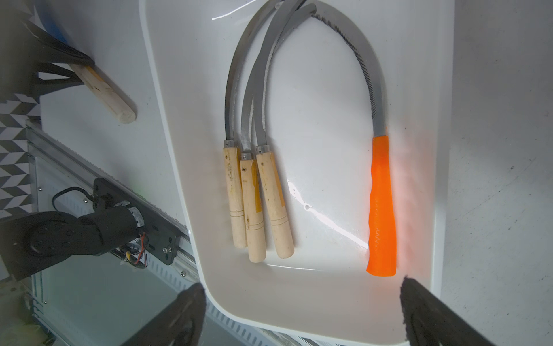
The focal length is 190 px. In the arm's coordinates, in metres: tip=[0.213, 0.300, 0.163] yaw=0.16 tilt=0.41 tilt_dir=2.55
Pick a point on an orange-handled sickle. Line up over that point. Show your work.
Orange-handled sickle: at (381, 203)
Spot straight below the gripper: (325, 201)
Gap right in the picture ≈ 0.058 m
Gap up in the picture ≈ 0.008 m
Picture right, in the arm's axes = (cos(yaw), sin(yaw)) = (cos(0.16), sin(0.16)) = (0.987, 0.159)
Picture up, in the arm's axes = (-sin(yaw), cos(yaw)) = (-0.159, 0.987)
Move = gap right · picture right + gap up · picture up = 0.058 · (0.987, 0.159) + 0.008 · (-0.159, 0.987) = (0.056, 0.017) m
Goal = tip + move = (0.213, 0.300) + (0.056, 0.017) = (0.269, 0.317) m
Distance to move = √(0.056² + 0.017²) = 0.059 m
Lined up to begin with (within 0.02 m)? 0.059 ≥ 0.02, so no
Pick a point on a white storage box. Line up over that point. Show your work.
White storage box: at (329, 90)
Spot straight below the gripper: (325, 201)
Gap right in the picture ≈ -0.001 m
Gap up in the picture ≈ 0.115 m
Picture right, in the arm's axes = (cos(yaw), sin(yaw)) = (cos(0.16), sin(0.16)) = (0.987, 0.159)
Picture up, in the arm's axes = (-sin(yaw), cos(yaw)) = (-0.159, 0.987)
Move = gap right · picture right + gap up · picture up = -0.001 · (0.987, 0.159) + 0.115 · (-0.159, 0.987) = (-0.019, 0.113) m
Goal = tip + move = (0.213, 0.300) + (-0.019, 0.113) = (0.194, 0.413) m
Distance to move = √((-0.019)² + 0.113²) = 0.115 m
Lined up to begin with (within 0.02 m)? 0.115 ≥ 0.02, so no
